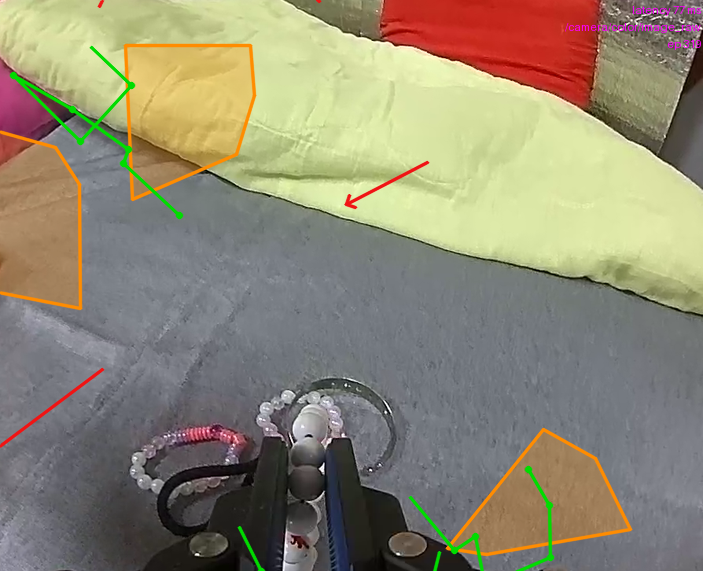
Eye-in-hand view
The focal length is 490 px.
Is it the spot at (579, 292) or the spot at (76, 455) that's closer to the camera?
the spot at (76, 455)
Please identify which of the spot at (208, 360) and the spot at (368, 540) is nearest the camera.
the spot at (368, 540)
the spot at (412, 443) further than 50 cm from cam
no
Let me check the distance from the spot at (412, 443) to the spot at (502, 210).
24.6 cm
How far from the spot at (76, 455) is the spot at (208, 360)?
10.1 cm
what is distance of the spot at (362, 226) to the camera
42.7 cm
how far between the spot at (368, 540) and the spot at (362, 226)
36.6 cm
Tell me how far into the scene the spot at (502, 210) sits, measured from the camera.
42.0 cm
